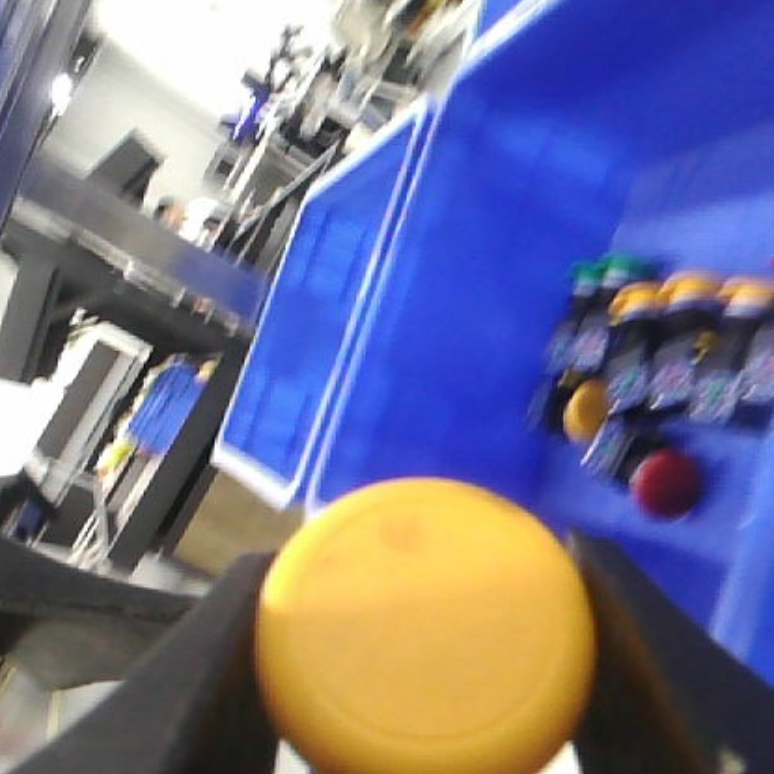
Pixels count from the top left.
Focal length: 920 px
**Question:** Of the yellow button seen at (x=426, y=636) and the dark red button seen at (x=666, y=482), how many sit further left in the photo than the dark red button seen at (x=666, y=482): none or one?
**Answer:** One.

**Question:** Along the camera's left-right direction, which way would the yellow button seen at (x=426, y=636) have to move to get farther from the dark red button seen at (x=666, y=482): right or left?
**Answer:** Left.

